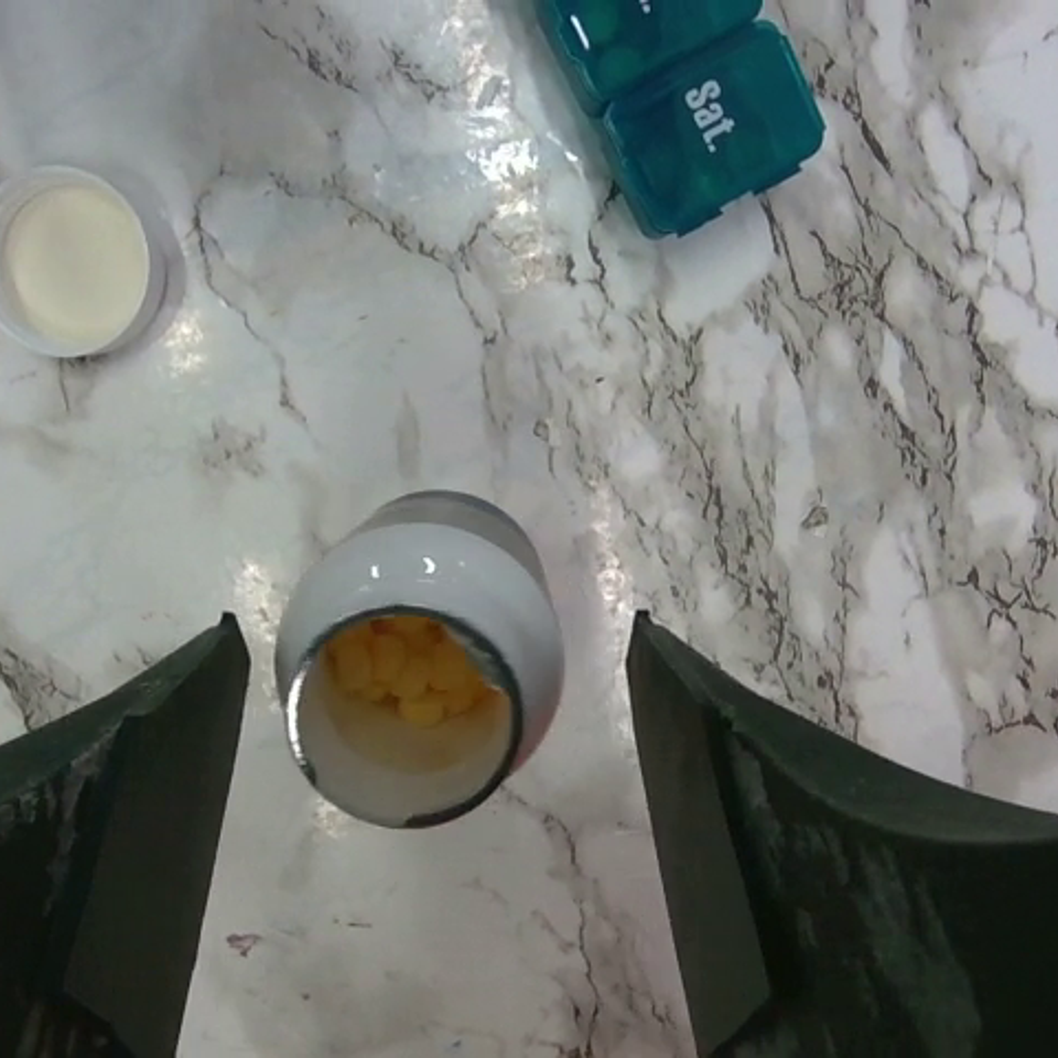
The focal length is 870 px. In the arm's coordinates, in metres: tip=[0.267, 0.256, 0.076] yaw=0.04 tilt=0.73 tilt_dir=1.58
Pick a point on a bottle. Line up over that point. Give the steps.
Bottle: pixel (422, 552)
Where the gripper would land: (439, 577)
Error right in the picture ≈ -0.002 m
Error up in the picture ≈ 0.017 m
Picture right, in the arm's axes = (cos(yaw), sin(yaw)) = (cos(0.04), sin(0.04)) = (0.999, 0.040)
Picture up, in the arm's axes = (-sin(yaw), cos(yaw)) = (-0.040, 0.999)
Move = error right × picture right + error up × picture up = -0.002 × (0.999, 0.040) + 0.017 × (-0.040, 0.999) = (-0.003, 0.017) m
New position = tip + move = (0.267, 0.256) + (-0.003, 0.017) = (0.264, 0.273) m
Length of the move = √((-0.003)² + 0.017²) = 0.017 m
Lined up already (within 0.02 m)? 0.017 < 0.02, so yes
